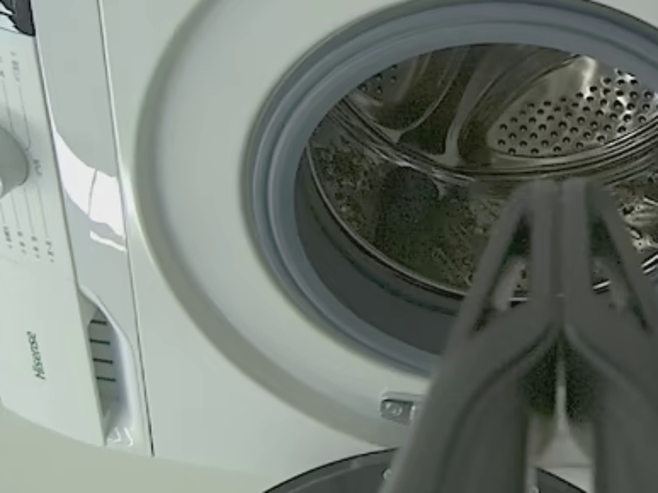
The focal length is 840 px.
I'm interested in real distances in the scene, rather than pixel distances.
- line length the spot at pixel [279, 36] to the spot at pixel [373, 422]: 35.3 cm
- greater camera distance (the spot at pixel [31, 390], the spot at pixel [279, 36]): The spot at pixel [31, 390]
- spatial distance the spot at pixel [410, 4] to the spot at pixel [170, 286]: 27.3 cm
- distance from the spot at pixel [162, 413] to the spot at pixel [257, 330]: 11.7 cm
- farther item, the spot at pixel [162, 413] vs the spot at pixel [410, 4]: The spot at pixel [162, 413]
